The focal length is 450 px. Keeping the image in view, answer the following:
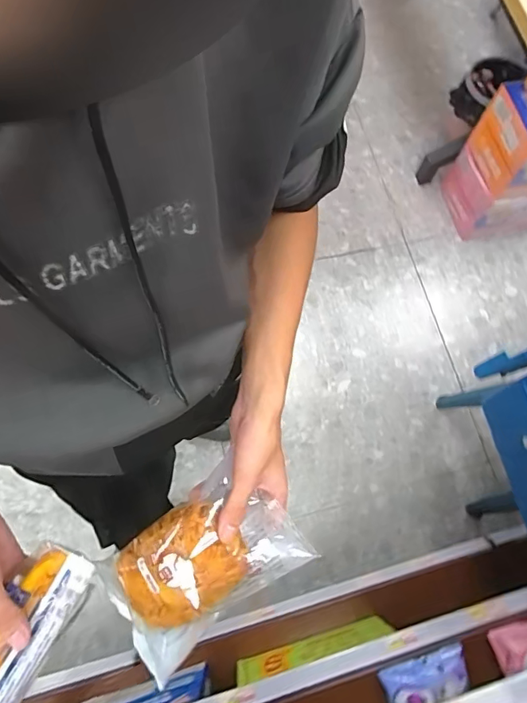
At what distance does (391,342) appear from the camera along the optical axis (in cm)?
151.5

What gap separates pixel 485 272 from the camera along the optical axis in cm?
162.6

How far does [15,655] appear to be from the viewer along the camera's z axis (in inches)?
15.32

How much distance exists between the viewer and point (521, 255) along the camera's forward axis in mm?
1630

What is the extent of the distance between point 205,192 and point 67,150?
77 millimetres

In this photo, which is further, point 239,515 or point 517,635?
point 517,635

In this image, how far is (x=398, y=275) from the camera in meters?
1.566

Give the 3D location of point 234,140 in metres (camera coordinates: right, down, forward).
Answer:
(-0.018, -0.131, 0.276)

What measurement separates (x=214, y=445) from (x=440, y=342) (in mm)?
829

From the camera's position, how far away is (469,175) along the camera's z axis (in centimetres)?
149.6

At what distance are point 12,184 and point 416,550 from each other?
1.402 m

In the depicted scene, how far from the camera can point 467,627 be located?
0.892m

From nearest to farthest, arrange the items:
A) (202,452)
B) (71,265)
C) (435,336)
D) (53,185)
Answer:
(53,185)
(71,265)
(202,452)
(435,336)

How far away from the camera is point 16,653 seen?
0.390 m

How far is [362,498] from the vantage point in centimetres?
137.8

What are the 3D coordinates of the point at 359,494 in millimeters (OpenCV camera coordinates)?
(294, 432, 1382)

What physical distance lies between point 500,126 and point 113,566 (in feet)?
4.859

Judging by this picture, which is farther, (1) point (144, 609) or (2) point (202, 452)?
(2) point (202, 452)

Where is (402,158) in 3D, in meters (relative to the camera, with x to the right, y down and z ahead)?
(0.549, -0.763, 1.734)

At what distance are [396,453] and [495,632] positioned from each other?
2.061 feet

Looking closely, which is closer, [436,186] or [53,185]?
[53,185]

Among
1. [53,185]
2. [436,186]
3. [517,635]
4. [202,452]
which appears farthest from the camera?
[436,186]

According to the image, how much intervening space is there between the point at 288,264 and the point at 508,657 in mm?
865
